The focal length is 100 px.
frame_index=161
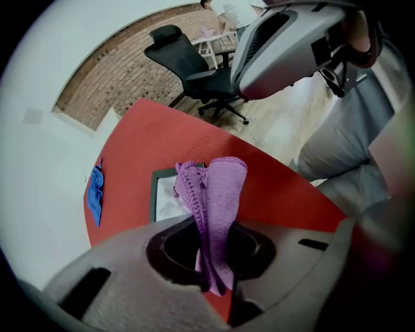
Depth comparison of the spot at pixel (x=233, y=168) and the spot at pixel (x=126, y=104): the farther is the spot at pixel (x=126, y=104).
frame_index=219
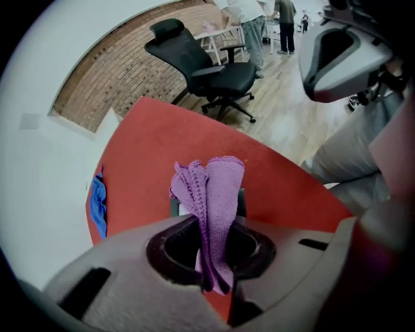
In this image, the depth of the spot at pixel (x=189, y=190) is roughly 0.090 m.
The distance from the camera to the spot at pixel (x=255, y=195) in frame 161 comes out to 0.129 m.
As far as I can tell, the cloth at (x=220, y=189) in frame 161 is 0.090 m from the camera.
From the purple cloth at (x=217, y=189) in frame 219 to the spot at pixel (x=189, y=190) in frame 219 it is 0.026 m.
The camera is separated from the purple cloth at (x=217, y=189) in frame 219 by 0.087 m.
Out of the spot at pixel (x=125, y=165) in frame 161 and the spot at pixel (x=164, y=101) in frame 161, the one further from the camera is the spot at pixel (x=164, y=101) in frame 161.
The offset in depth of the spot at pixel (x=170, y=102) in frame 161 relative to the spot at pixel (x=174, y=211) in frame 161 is 1.339 m.
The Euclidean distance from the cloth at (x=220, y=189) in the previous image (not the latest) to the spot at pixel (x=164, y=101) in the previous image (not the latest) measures 1.880 m.
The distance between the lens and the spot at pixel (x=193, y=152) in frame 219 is 0.176 m.
